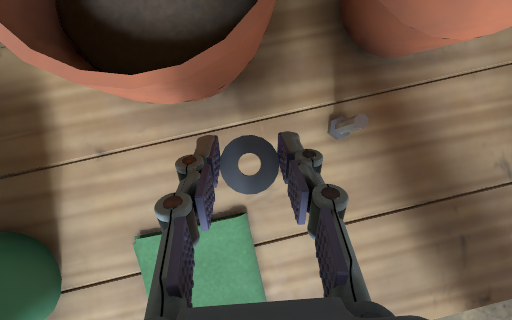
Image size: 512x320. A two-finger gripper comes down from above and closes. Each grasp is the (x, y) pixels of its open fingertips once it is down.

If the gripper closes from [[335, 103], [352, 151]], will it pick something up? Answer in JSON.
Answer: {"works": true}

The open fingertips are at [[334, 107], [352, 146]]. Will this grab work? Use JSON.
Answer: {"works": true}

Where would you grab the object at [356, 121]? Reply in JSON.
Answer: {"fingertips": [[337, 109], [347, 145]]}

